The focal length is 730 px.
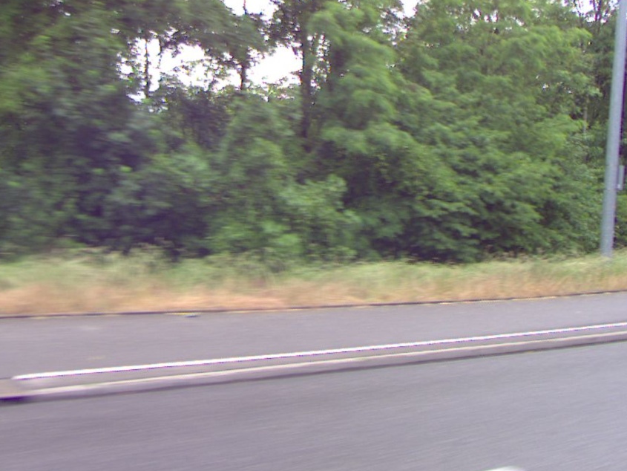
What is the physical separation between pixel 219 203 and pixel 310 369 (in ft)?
25.4

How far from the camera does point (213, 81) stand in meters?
28.9

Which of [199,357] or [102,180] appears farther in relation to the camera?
[102,180]

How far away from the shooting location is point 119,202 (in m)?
13.7

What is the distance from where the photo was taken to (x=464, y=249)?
19030mm

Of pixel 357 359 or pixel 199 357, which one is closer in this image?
pixel 199 357

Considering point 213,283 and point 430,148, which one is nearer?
point 213,283

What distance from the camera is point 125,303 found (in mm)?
10343

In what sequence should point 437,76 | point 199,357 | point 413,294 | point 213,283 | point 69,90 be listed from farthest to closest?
1. point 437,76
2. point 69,90
3. point 413,294
4. point 213,283
5. point 199,357

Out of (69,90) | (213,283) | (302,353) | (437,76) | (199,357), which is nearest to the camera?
(199,357)

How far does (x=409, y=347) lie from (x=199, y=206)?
270 inches

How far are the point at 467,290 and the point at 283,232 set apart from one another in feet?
12.1

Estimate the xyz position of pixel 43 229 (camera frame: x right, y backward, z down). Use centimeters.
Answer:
(-532, -1380, -13)

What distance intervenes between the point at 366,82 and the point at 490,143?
4107 mm

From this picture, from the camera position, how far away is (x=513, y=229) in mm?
20348

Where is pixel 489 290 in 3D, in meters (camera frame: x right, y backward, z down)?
(3.36, -15.47, 1.04)

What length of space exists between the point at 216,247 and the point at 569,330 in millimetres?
6479

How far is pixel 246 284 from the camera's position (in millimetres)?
13229

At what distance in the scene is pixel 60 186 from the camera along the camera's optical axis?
45.4ft

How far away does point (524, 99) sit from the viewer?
21.8 meters

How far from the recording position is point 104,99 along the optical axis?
14.3 m

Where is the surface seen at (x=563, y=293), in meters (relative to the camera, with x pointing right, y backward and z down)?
(4.95, -16.24, 1.12)

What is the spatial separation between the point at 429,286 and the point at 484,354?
4.70 metres
